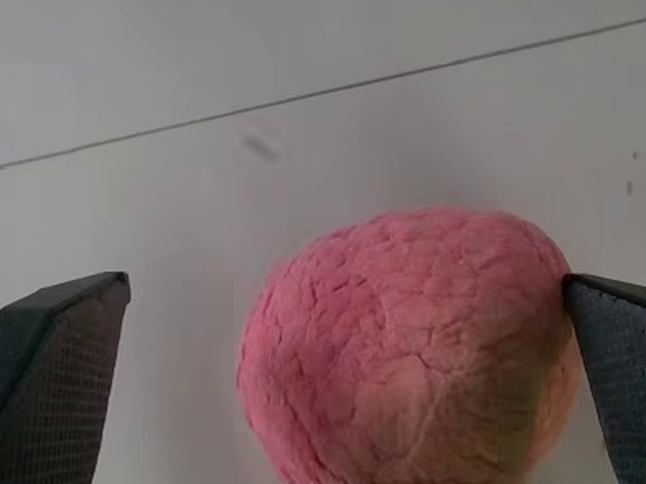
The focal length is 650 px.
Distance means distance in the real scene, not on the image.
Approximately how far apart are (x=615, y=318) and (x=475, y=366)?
0.063 feet

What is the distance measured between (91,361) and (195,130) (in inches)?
4.16

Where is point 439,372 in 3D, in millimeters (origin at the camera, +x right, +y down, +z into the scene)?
(16, 19, 93)

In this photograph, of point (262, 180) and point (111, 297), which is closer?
point (111, 297)

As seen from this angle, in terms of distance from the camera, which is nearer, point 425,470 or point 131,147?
point 425,470

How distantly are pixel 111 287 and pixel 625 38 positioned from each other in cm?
16.5

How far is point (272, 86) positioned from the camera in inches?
7.34

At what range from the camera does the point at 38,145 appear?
178mm

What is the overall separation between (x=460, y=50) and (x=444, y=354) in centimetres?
12.2

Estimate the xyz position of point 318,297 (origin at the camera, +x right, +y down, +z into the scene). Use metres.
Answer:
(-0.001, 0.009, 0.105)

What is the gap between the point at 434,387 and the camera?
9.3 centimetres

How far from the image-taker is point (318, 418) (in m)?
0.098

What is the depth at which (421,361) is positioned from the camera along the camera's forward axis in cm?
9.6

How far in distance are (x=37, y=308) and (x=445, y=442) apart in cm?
5.7

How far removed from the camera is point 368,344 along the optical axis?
9.8 cm

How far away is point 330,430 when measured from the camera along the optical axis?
97mm

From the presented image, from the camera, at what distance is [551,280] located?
0.100 meters

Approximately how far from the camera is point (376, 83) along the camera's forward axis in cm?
18.5

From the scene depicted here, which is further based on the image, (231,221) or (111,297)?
(231,221)

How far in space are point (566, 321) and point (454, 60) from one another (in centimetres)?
10.8

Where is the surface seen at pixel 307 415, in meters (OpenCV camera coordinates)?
(-0.002, 0.027, 0.100)
